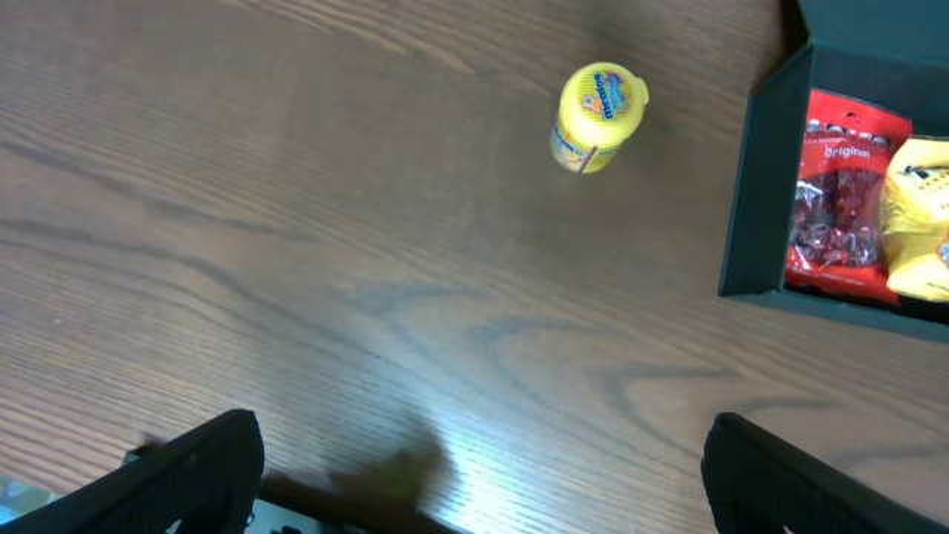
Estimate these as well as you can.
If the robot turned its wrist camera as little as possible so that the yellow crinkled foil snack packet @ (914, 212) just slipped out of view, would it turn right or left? left
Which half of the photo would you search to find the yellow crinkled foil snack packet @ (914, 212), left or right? right
